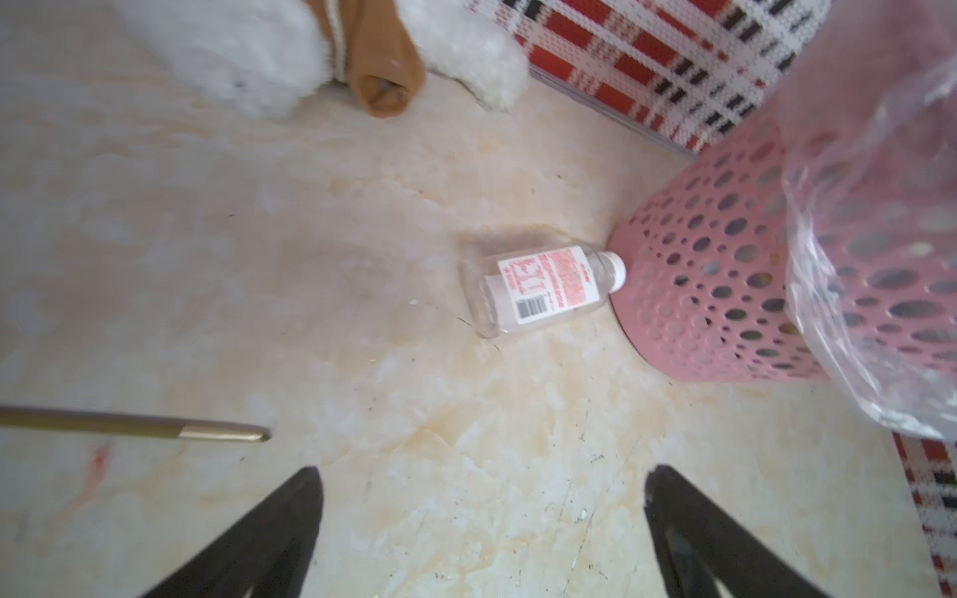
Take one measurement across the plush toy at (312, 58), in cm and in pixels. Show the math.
Actual size ≈ 29.7 cm
Edge pixels: (160, 58), (527, 58)
Apparent size = 527 − 160 = 367 px
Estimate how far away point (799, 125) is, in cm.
20.4
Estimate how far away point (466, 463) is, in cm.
25.6
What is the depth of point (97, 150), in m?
0.221
